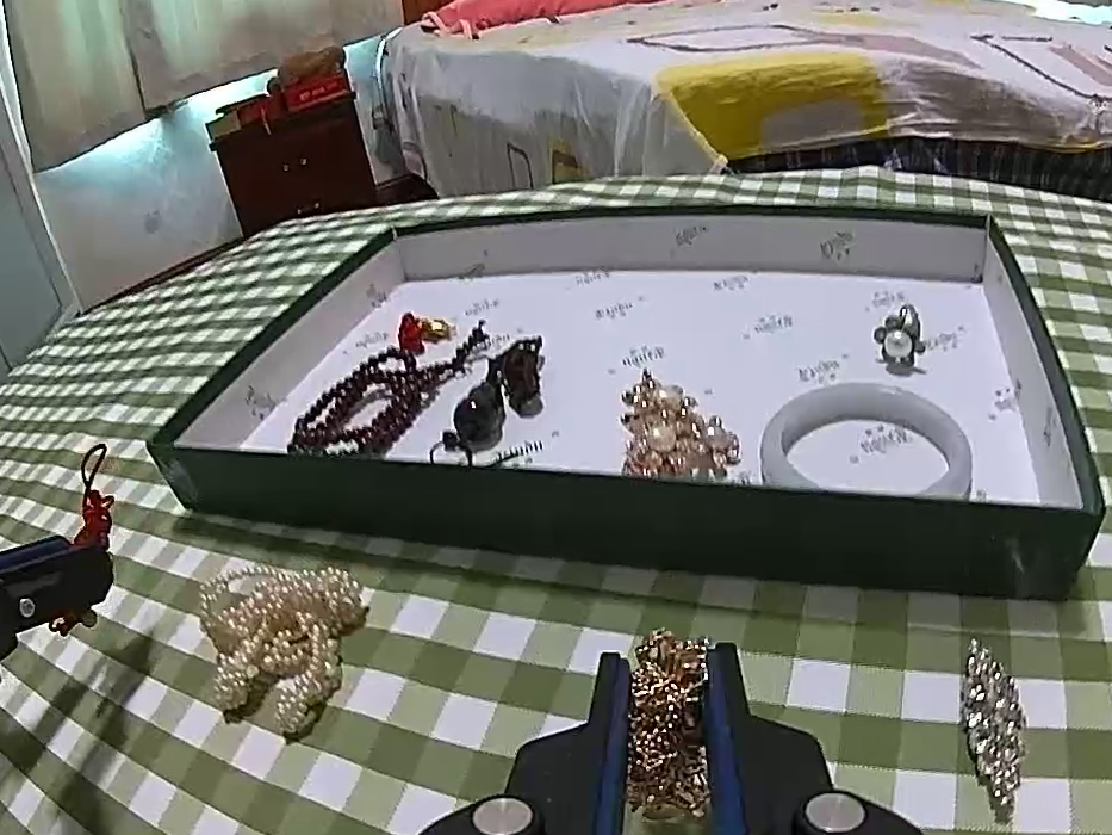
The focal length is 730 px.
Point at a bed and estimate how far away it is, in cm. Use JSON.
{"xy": [806, 82], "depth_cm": 54.8}
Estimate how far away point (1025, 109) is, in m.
0.649
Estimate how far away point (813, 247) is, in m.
0.339
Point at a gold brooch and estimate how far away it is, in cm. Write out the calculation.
Location: (681, 434)
Edges: (621, 421), (728, 428)
Apparent size = sqrt((728 - 621)^2 + (428 - 421)^2) = 107 px
Actual size: about 3.6 cm
Depth = focal length * actual size / apparent size = 730 * 3.6 / 107 = 24.6 cm
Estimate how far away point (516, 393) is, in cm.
27.6
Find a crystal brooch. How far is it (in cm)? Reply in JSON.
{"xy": [993, 728], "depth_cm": 15.4}
